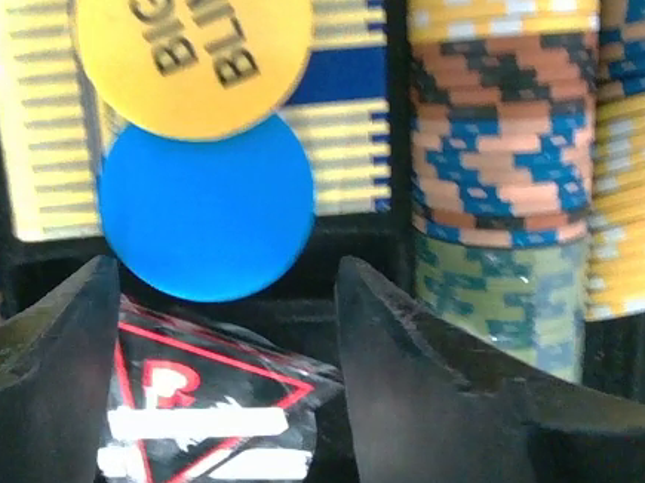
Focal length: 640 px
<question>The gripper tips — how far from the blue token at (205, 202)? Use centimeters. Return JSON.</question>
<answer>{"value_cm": 1.6}</answer>
